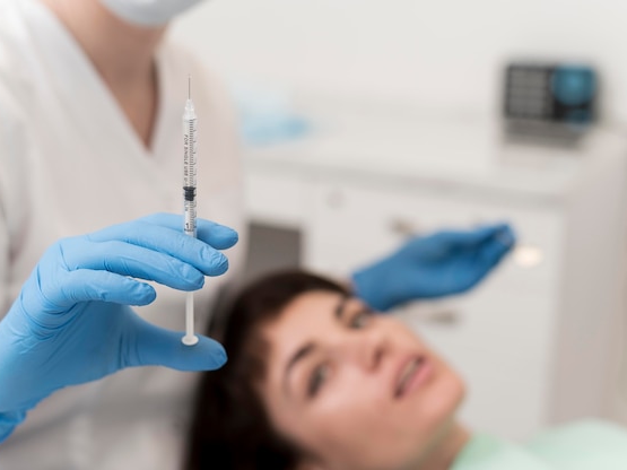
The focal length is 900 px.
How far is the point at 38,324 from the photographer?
665mm

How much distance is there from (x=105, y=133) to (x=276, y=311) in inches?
13.4

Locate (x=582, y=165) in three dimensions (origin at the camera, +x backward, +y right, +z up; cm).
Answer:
(-153, 46, 12)

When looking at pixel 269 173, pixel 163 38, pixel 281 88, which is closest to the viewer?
pixel 163 38

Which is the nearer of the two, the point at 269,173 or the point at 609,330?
the point at 609,330

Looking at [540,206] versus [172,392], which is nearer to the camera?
[172,392]

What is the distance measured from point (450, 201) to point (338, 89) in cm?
64

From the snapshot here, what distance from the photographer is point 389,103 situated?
2.03 meters

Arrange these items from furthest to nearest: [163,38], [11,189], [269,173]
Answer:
[269,173] → [163,38] → [11,189]

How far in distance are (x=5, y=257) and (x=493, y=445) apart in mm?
636

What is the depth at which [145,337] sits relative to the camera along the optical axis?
0.77 metres

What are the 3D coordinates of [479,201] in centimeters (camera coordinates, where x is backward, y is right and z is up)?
(-151, 28, 6)

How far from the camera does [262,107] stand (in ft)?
6.14

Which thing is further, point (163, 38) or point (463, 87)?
point (463, 87)

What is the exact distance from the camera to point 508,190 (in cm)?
147

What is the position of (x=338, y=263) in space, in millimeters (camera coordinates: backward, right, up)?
(-1666, 46, -53)

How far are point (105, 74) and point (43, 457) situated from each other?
0.42 metres

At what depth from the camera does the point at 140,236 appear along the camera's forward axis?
0.65 m

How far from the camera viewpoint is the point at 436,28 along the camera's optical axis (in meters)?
1.91

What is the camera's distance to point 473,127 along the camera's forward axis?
1859 millimetres

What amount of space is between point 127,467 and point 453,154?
2.85ft

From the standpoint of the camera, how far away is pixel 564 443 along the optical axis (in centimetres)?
113

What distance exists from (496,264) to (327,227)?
513mm
